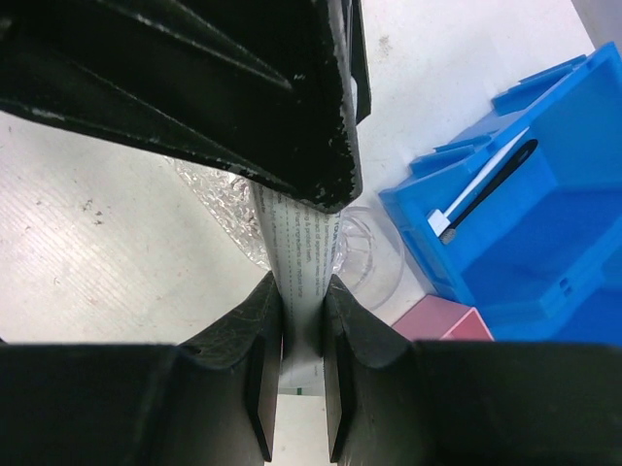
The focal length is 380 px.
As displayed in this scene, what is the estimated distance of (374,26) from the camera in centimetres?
39.0

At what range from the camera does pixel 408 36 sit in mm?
402

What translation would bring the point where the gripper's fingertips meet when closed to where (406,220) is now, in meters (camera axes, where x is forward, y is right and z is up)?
(0.207, 0.094, 0.029)

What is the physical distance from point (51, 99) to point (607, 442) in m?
0.08

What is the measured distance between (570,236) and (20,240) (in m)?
0.49

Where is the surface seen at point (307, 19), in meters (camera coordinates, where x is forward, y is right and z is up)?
(0.060, 0.000, 0.033)

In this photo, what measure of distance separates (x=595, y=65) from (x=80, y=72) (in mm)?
418

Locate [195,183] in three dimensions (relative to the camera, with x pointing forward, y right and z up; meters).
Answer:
(0.342, -0.101, 0.043)

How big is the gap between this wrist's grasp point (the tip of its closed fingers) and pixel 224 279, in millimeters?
219

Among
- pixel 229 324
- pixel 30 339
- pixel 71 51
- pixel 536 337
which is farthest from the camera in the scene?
pixel 536 337

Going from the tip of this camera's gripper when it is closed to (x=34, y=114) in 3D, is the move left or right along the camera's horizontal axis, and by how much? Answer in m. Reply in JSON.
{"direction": "left", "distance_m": 0.042}

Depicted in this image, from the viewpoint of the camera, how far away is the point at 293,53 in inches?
2.52

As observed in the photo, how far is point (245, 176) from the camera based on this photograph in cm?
8.4

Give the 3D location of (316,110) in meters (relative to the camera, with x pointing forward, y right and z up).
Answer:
(0.072, 0.001, 0.023)

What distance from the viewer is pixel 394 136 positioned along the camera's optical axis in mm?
402

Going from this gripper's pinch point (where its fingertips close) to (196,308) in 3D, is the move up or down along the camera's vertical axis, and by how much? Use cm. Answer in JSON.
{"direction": "down", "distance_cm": 5.1}

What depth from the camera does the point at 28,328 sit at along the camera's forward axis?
30.7 centimetres

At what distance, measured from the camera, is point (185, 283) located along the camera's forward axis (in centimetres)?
34.4

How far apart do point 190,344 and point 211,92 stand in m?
0.05

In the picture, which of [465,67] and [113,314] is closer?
[113,314]

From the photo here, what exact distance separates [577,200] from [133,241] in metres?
0.46

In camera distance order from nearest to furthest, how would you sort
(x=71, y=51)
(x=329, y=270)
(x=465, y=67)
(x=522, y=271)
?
(x=71, y=51)
(x=329, y=270)
(x=522, y=271)
(x=465, y=67)

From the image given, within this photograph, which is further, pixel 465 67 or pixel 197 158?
pixel 465 67

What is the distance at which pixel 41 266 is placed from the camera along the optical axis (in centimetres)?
30.9

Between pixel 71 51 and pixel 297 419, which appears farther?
pixel 297 419

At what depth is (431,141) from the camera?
0.42 metres

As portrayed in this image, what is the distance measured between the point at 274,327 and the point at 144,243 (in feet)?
0.91
